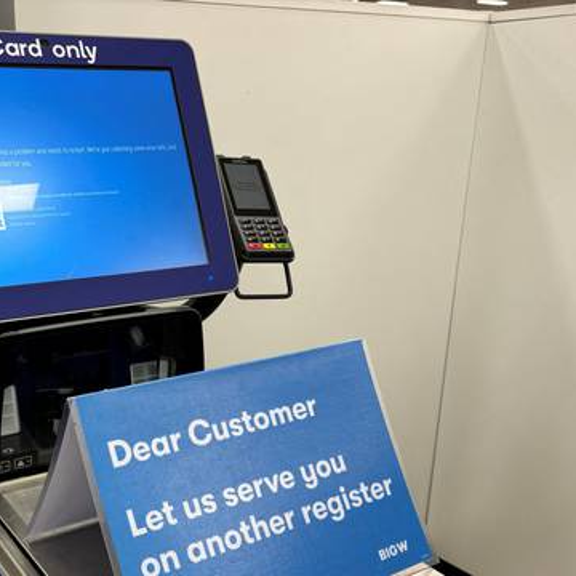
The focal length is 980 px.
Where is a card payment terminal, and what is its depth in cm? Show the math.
Pixel: (253, 212)
Opposite edges: (234, 159), (272, 261)
Apparent size = sqrt((272 - 234)**2 + (261 - 159)**2) = 109 px
Real size ~ 13.5 cm
Depth = focal length * real size / apparent size = 980 * 13.5 / 109 = 121.4 cm
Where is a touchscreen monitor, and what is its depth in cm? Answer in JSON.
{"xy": [47, 172], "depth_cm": 106.6}
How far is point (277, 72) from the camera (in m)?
1.649
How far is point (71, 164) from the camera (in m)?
1.081
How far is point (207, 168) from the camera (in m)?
1.161
